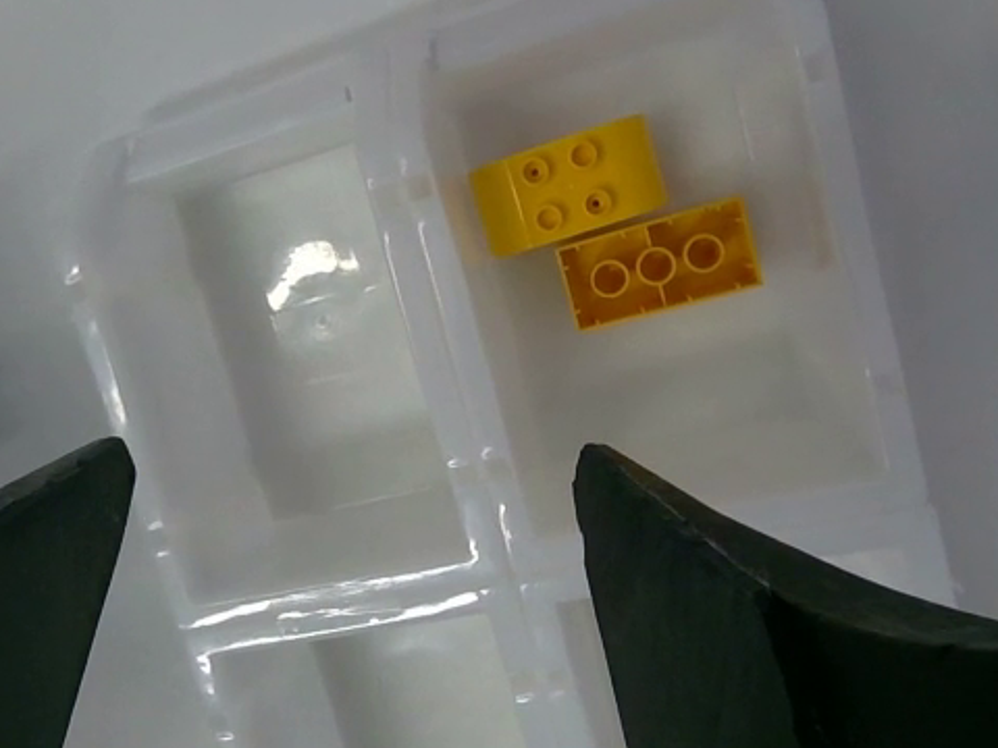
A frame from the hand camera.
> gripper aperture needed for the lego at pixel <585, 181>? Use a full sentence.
A grasp on the lego at pixel <585, 181> requires a jaw opening of about 3.1cm.
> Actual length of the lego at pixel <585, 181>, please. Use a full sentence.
The estimate for the length of the lego at pixel <585, 181> is 6.0cm.
